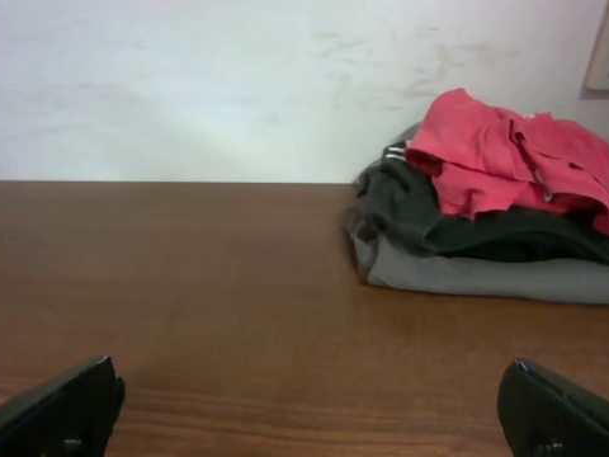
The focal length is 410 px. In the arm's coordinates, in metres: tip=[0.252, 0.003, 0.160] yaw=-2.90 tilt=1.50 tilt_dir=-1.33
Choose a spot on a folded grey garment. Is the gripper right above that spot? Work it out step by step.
Folded grey garment: pixel (503, 274)
Spot straight below the gripper: below the image
Gap right in the image ~ 0.175 m
Gap up in the image ~ 0.244 m
Image right, in the arm's axes = (cos(yaw), sin(yaw)) = (cos(-2.90), sin(-2.90)) = (-0.971, -0.239)
Image up, in the arm's axes = (-sin(yaw), cos(yaw)) = (0.239, -0.971)
Move = gap right * image right + gap up * image up = 0.175 * (-0.971, -0.239) + 0.244 * (0.239, -0.971) = (-0.112, -0.279) m
Goal = tip + move = (0.252, 0.003) + (-0.112, -0.279) = (0.140, -0.276) m
Length of the move = sqrt((-0.112)**2 + (-0.279)**2) = 0.301 m
Lined up (within 0.02 m)? 0.301 >= 0.02, so no
